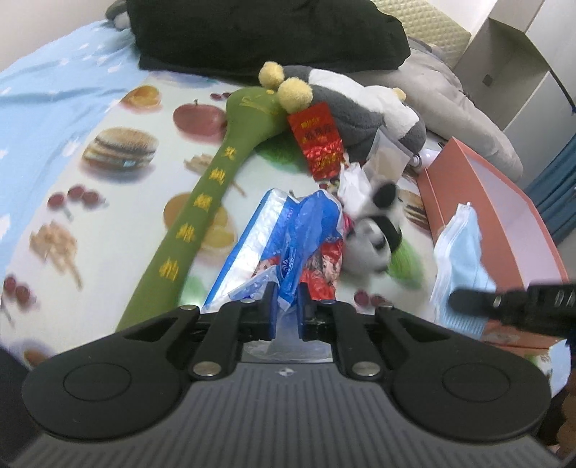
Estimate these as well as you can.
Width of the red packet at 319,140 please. 5.6 centimetres.
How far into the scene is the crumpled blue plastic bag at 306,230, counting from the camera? 17.3 centimetres.
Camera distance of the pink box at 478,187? 31.2 centimetres.
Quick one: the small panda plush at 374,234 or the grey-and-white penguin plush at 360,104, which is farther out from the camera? The grey-and-white penguin plush.
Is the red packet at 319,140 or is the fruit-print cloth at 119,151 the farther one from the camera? The red packet.
